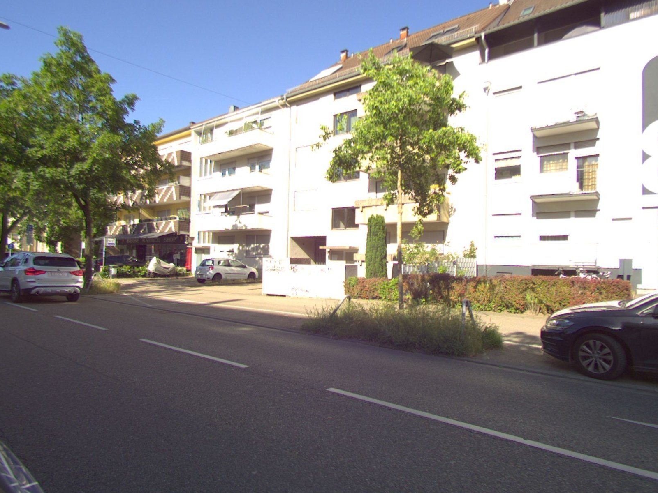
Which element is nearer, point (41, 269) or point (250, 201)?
point (41, 269)

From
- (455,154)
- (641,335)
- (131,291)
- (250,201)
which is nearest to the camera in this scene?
(641,335)

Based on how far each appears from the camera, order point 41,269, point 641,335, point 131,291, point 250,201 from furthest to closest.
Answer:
point 250,201
point 131,291
point 41,269
point 641,335

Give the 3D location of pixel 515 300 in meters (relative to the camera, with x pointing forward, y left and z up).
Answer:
(10.97, -4.93, -1.39)

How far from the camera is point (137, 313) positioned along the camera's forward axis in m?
12.5

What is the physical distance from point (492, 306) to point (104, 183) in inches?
628

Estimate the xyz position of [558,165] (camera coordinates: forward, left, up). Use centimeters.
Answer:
(1749, -966, 333)

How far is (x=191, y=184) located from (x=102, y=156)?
57.7 feet

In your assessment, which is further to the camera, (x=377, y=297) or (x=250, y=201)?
(x=250, y=201)

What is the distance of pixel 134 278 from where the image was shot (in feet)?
96.8

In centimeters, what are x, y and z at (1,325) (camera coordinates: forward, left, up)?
(876, 710, -168)

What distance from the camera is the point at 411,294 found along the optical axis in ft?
42.7

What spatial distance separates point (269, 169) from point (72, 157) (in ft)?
41.9

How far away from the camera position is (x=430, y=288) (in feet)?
41.0

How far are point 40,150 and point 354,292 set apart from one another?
1353 centimetres

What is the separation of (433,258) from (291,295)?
568 cm

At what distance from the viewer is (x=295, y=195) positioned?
86.4ft

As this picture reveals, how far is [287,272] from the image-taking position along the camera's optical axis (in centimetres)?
1650

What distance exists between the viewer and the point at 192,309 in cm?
1311

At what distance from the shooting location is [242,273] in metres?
24.8

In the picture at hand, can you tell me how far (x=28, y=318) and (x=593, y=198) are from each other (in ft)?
61.5

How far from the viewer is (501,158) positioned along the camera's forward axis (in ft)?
61.1

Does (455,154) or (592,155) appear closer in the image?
(455,154)
